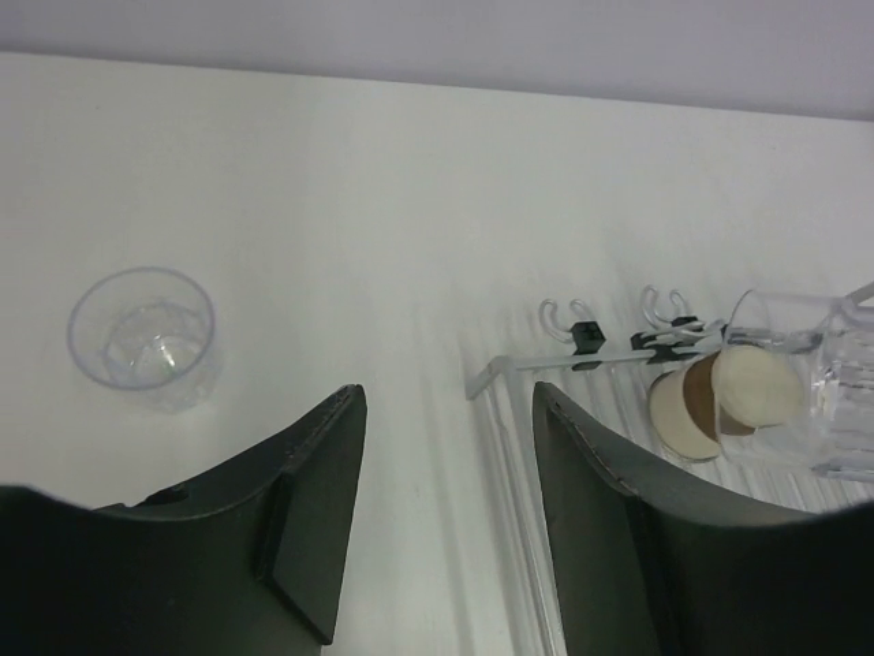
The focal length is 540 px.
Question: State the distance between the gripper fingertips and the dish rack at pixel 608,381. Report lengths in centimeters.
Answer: about 37.0 cm

